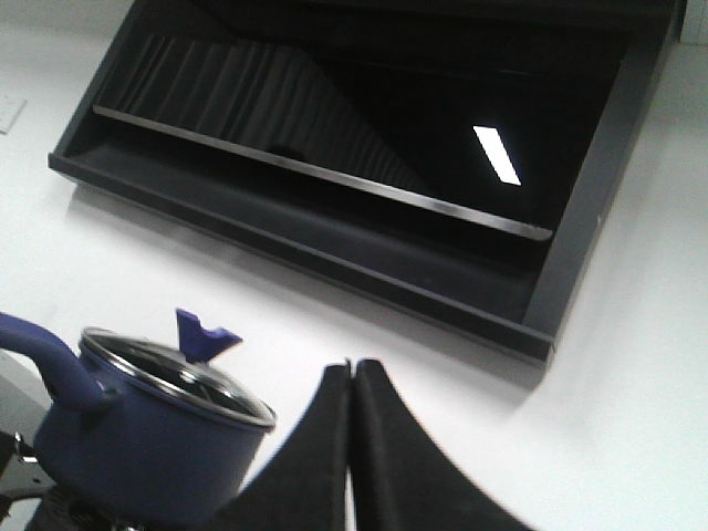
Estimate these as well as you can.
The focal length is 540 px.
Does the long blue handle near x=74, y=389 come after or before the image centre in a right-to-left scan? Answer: after
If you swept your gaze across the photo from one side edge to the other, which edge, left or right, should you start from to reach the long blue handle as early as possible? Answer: left
